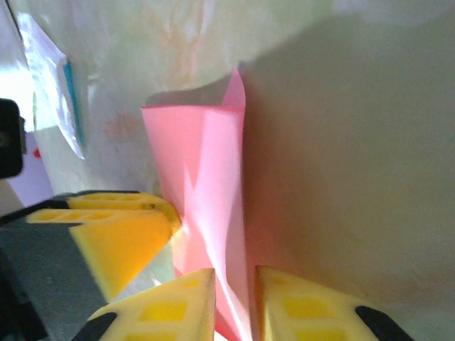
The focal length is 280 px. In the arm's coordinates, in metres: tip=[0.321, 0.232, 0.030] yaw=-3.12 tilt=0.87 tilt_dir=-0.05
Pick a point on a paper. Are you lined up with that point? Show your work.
Paper: pixel (195, 141)
Going straight down, the gripper lands at: (268, 258)
Gap right in the image ≈ -0.032 m
Gap up in the image ≈ 0.040 m
Image right, in the arm's axes = (cos(yaw), sin(yaw)) = (cos(-3.12), sin(-3.12)) = (-1.000, -0.022)
Image up, in the arm's axes = (-sin(yaw), cos(yaw)) = (0.022, -1.000)
Move = gap right · image right + gap up · image up = -0.032 · (-1.000, -0.022) + 0.040 · (0.022, -1.000) = (0.033, -0.039) m
Target = tip + move = (0.321, 0.232) + (0.033, -0.039) = (0.354, 0.193) m
Length of the move = √(0.033² + (-0.039)²) = 0.051 m
Lined up (within 0.02 m)? 0.051 ≥ 0.02, so no
